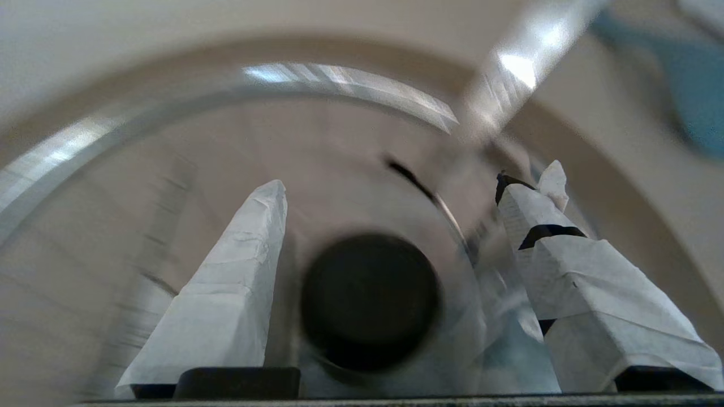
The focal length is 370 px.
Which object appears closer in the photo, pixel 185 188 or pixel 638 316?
pixel 638 316

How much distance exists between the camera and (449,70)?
0.647 ft

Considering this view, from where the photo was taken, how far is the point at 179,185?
163 mm

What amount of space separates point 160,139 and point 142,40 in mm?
71

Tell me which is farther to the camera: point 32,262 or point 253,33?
point 253,33

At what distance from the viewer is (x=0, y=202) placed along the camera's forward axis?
0.144 m

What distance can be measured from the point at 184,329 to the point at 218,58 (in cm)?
16.7

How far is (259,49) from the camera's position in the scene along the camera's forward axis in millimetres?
196

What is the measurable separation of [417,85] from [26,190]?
181 millimetres

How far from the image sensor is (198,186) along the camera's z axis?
0.537ft

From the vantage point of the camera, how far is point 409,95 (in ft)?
0.608

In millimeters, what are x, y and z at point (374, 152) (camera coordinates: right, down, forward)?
(5, -26, 178)

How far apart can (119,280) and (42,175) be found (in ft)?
0.198

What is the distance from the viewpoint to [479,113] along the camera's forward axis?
0.185 m

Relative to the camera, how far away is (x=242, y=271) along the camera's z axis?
0.078m

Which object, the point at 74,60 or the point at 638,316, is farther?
the point at 74,60

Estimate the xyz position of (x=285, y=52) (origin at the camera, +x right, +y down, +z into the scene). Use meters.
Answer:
(-0.042, -0.082, 0.195)
